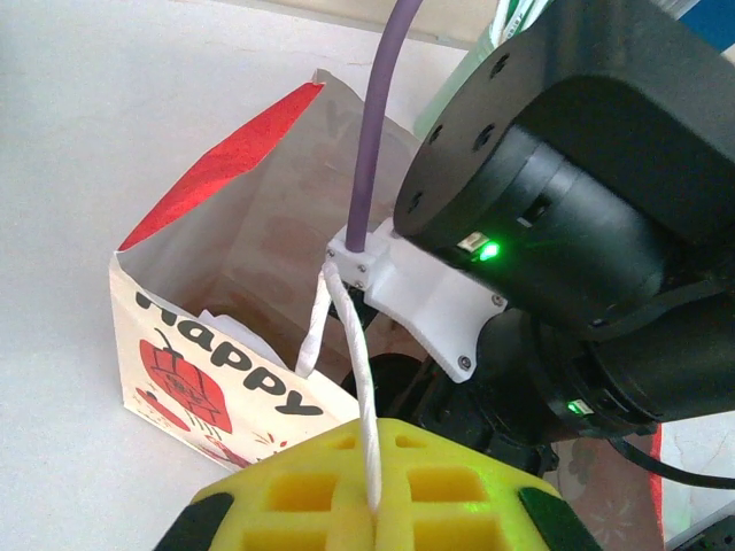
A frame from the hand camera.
Input: Which is farther out, point (666, 522) or point (596, 199)?
[A] point (596, 199)
[B] point (666, 522)
Output: B
Input: Say the depth of point (365, 155).
[A] 238 millimeters
[B] 372 millimeters
[C] 98 millimeters
[D] 153 millimeters
Output: D
Input: So which is further, point (178, 17) or point (117, 454)?
[A] point (117, 454)
[B] point (178, 17)
Output: B
